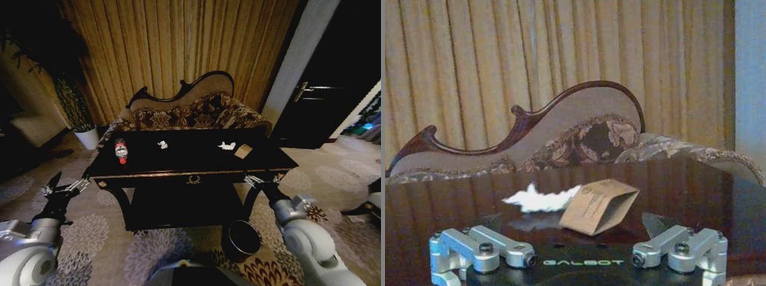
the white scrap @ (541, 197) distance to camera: 0.4 m
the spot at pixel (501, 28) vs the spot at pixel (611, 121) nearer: The spot at pixel (611, 121)
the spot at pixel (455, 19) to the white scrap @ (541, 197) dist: 2.2 m
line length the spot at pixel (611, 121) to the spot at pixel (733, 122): 1.4 m
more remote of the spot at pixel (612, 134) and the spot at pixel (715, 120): The spot at pixel (715, 120)
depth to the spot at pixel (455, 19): 2.2 m
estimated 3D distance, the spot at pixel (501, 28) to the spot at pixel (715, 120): 1.9 m
